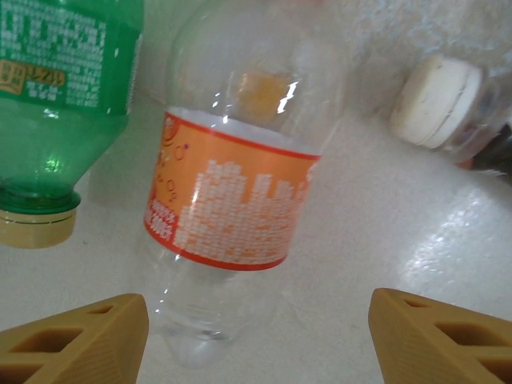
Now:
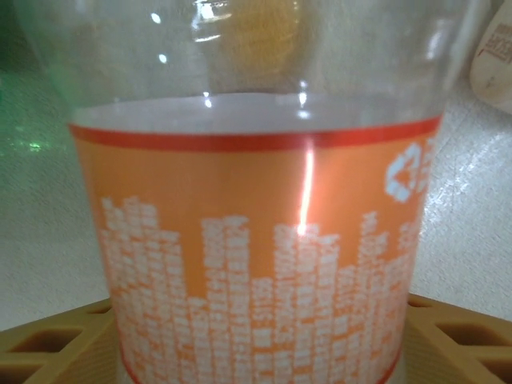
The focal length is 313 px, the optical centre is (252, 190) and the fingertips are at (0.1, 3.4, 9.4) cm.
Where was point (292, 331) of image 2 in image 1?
[270, 221]
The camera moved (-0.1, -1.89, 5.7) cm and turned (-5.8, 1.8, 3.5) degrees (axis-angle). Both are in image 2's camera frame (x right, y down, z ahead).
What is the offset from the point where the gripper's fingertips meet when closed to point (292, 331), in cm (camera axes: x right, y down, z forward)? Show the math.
Match in image 1: (270, 221)
Lens distortion: small
Without the rotation = (270, 221) rotated by (5.8, -1.8, -3.5) degrees = (261, 188)
Parallax in y = 188 − 331 = -143 px
Pixels from centre = 188 − 190 = -2 px
Depth = (focal length × move down − pixels from centre × move ahead) ÷ parallax = (313 × (-1.89) − (-2) × 5.7) ÷ (-143) = (-591.57 − (-11.4)) ÷ (-143) = -580.17 ÷ (-143) = 4.1 cm
Right of the camera = (x − centre x) × depth ÷ focal length = (292 − 252) × 4.1 ÷ 313 = 0.5 cm
Down from the camera = (y − centre y) × depth ÷ focal length = (331 − 190) × 4.1 ÷ 313 = 1.8 cm
Offset = (right, down, depth) − fingertips = (0.5, 1.8, 4.1) − (0.1, 3.4, 9.4) = (0.4, -1.6, -5.3) cm
Would closing now pinch that exact spot? no
